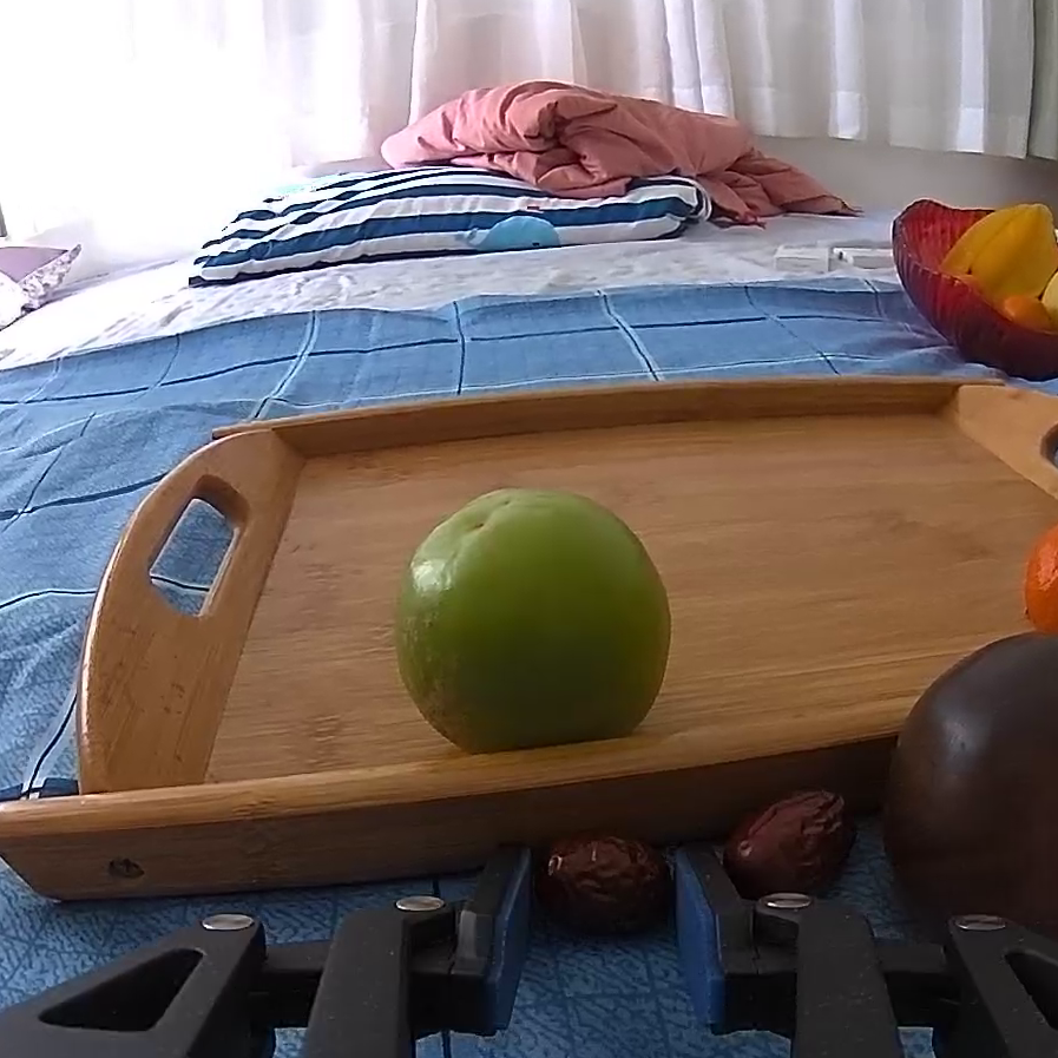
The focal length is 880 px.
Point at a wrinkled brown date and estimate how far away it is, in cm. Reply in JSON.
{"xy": [606, 882], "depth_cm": 15.6}
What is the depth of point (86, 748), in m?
0.168
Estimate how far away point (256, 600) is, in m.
0.260
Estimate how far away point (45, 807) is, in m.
0.152
